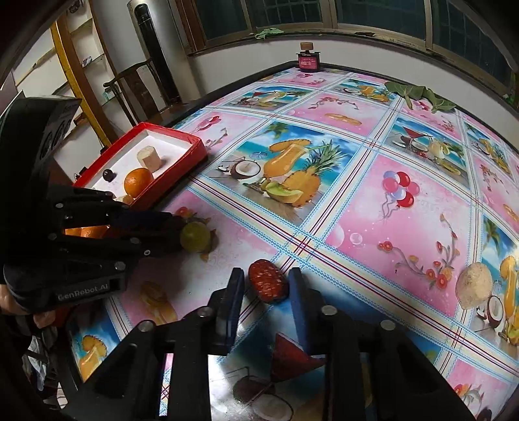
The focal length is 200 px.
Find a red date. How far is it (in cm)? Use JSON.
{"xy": [269, 285], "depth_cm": 11.3}
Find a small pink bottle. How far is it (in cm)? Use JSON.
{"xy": [308, 61], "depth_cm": 38.6}
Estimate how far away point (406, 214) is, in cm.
13.9
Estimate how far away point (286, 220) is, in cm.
15.7
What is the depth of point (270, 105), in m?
0.29
